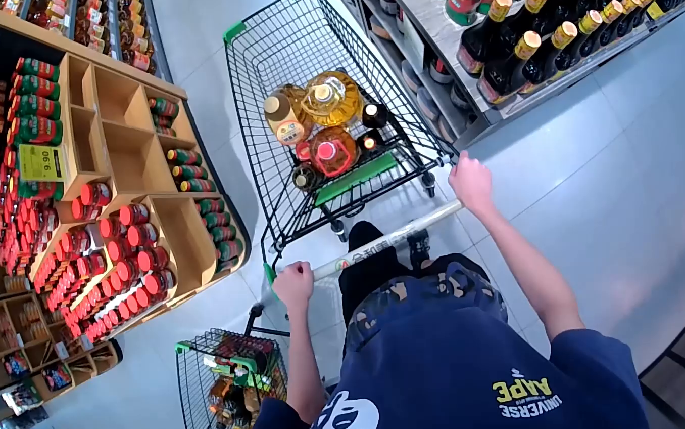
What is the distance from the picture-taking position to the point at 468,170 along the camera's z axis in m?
0.56

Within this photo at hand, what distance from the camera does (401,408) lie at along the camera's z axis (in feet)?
0.85

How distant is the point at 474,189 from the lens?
1.803 ft

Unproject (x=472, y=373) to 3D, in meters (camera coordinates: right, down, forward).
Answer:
(0.133, 0.174, 0.282)

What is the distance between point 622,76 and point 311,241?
2289 mm

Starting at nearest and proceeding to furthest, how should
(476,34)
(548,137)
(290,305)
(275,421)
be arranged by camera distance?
(275,421) < (476,34) < (290,305) < (548,137)

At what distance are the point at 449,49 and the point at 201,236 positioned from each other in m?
1.26

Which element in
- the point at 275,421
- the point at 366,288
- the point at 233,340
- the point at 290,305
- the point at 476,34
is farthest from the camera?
the point at 233,340

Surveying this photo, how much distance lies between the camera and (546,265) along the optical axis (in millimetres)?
390

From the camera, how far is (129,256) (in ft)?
3.33

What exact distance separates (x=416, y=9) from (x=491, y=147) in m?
0.91

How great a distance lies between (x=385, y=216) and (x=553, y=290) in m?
1.24

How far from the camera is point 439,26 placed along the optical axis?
2.129 ft

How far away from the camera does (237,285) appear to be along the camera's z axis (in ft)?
5.88

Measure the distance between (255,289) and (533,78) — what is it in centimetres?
169.7

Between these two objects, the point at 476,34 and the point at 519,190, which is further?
the point at 519,190

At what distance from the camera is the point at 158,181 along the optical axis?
128.0 cm

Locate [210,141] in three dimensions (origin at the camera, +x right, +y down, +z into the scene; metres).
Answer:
(-0.815, -0.428, 1.746)

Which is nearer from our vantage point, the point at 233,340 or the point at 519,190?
the point at 233,340

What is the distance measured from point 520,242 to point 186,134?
74.29 inches

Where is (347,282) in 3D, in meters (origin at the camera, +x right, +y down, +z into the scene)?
(0.011, 0.188, 0.843)

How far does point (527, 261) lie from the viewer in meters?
0.41
